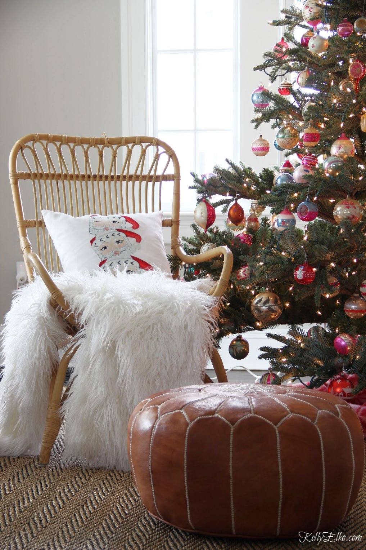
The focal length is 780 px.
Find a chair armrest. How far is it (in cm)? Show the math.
Location: (205, 258)
Opposite edges: (172, 242), (230, 276)
Size in the image = sqrt((230 - 172)**2 + (276 - 242)**2) = 67 px
True size ~ 19.3 cm
Depth = focal length * true size / size in the image = 780 * 19.3 / 67 = 224.7 cm
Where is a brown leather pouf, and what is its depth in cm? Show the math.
Location: (246, 458)
Opposite edges: (129, 451), (363, 465)
Size in the image = sqrt((363 - 129)**2 + (465 - 451)**2) = 234 px
True size ~ 50.3 cm
Depth = focal length * true size / size in the image = 780 * 50.3 / 234 = 167.7 cm
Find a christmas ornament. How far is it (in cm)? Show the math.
Location: (204, 214)
Opposite edges: (204, 198), (205, 233)
Size in the image = sqrt((205 - 204)**2 + (233 - 198)**2) = 35 px
True size ~ 10.8 cm
Depth = focal length * true size / size in the image = 780 * 10.8 / 35 = 240.7 cm
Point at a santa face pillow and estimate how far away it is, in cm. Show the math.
Location: (109, 242)
Opposite edges: (49, 234), (163, 247)
Size in the image = sqrt((163 - 49)**2 + (247 - 234)**2) = 115 px
True size ~ 35.4 cm
Depth = focal length * true size / size in the image = 780 * 35.4 / 115 = 240.1 cm
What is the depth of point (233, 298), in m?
2.490
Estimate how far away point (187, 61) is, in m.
3.595
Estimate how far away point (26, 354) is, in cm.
211.1
